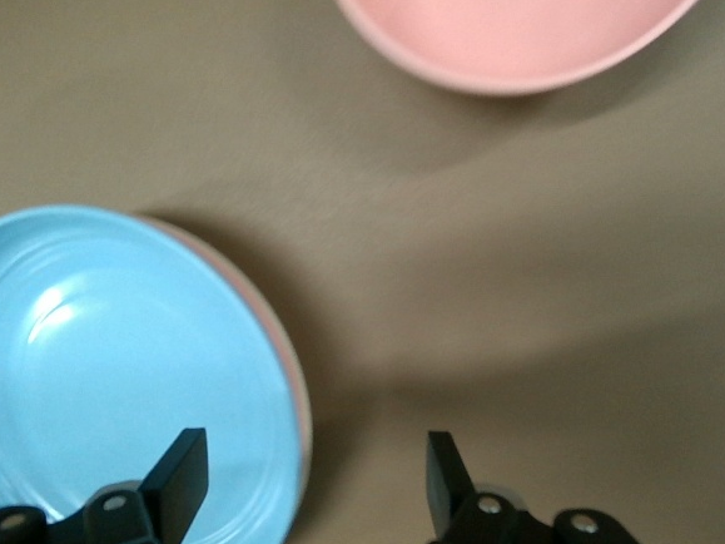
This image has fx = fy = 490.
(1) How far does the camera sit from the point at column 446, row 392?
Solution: roughly 22.9 centimetres
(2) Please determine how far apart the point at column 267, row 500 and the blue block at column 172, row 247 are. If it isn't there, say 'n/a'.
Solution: n/a
